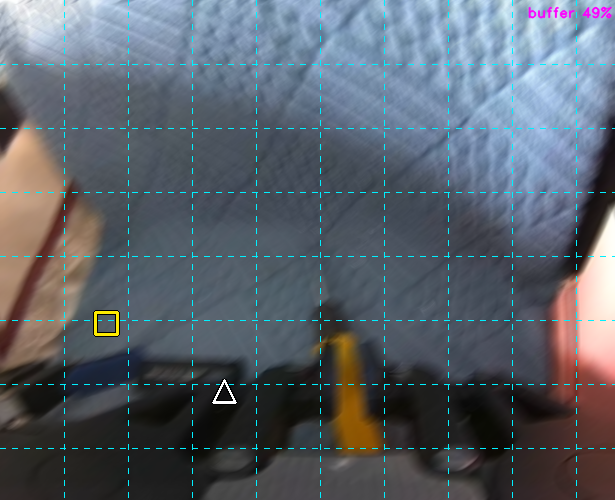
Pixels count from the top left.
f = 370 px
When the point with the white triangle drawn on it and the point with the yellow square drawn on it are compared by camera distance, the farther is the point with the yellow square drawn on it.
